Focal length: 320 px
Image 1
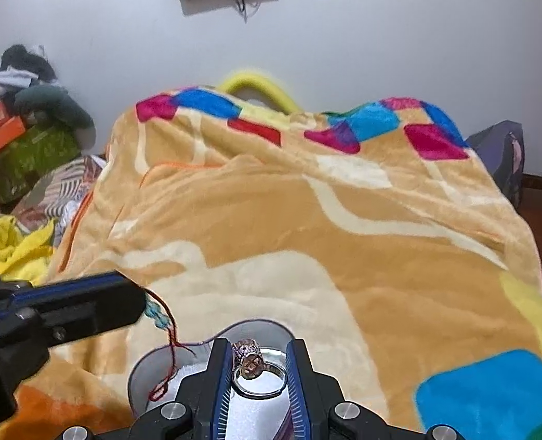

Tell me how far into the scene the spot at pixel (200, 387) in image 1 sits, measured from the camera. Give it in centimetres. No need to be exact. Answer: 8
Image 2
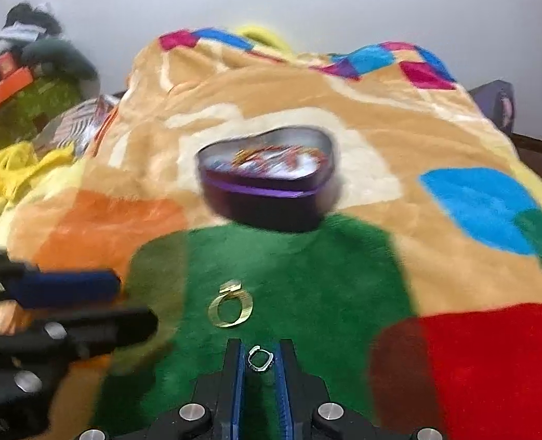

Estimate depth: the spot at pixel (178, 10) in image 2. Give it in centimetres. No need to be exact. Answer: 125
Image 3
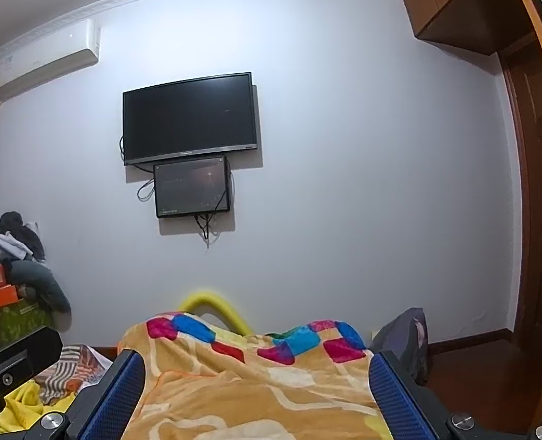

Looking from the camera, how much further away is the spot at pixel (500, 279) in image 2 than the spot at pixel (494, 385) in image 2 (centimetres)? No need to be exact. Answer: 4
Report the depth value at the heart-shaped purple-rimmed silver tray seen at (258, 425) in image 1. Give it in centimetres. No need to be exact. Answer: 13
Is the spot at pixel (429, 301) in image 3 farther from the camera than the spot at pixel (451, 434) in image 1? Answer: Yes.
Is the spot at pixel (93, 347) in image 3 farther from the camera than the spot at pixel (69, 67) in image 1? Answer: No.
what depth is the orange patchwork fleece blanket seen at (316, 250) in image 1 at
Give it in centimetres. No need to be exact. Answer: 25
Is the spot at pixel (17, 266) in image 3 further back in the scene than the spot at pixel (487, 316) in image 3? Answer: No.
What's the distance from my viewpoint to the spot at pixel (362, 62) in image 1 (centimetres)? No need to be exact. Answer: 119
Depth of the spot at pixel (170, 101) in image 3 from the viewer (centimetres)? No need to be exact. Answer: 158
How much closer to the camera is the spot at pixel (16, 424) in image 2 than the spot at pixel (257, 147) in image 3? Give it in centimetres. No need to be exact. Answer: 157
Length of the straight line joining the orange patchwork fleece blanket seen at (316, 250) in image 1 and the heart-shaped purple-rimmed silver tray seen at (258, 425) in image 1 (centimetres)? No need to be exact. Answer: 15
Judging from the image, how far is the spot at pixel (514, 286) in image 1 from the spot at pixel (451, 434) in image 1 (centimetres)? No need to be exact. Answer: 21
